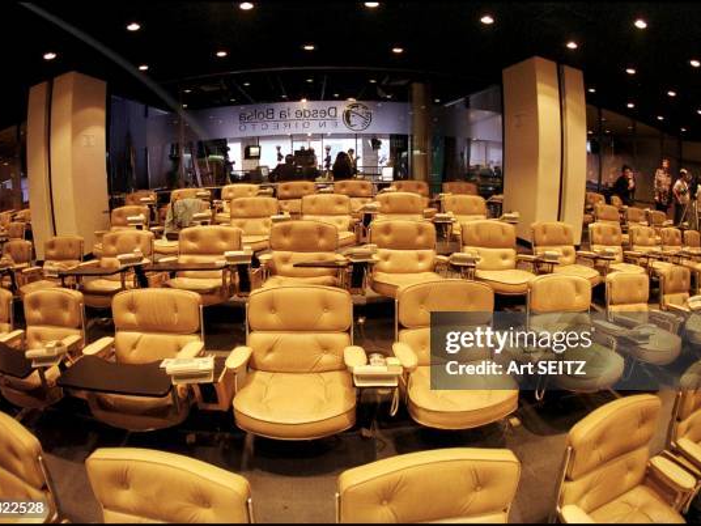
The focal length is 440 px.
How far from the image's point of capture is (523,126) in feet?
23.2

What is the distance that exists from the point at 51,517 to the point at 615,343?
10.1 feet

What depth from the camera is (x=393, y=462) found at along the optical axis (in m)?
1.21

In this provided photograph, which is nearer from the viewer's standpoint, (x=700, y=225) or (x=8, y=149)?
(x=8, y=149)

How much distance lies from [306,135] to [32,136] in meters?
7.18

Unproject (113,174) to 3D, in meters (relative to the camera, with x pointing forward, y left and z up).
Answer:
(6.36, 3.37, 1.26)

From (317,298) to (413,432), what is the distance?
91cm

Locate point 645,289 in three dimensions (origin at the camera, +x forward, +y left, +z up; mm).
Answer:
(3300, -2225, -202)

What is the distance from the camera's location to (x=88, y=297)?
3560 mm

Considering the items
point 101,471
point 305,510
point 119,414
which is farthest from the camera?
point 119,414

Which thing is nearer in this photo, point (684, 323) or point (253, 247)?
point (684, 323)

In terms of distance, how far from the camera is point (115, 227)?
16.0ft

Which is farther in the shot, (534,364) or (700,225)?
(700,225)

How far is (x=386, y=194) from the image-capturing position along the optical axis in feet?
15.5

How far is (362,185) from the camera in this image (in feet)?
22.6

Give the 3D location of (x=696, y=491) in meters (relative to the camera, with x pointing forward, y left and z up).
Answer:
(1.63, -1.29, -0.85)

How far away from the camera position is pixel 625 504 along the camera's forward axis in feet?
5.31

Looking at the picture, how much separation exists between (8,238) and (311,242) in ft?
6.83

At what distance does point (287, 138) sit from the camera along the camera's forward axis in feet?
32.8

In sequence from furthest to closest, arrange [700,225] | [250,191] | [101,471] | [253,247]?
1. [250,191]
2. [253,247]
3. [700,225]
4. [101,471]

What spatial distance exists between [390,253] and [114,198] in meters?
3.99

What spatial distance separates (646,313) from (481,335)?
1.53 metres

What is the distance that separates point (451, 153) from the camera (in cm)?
963
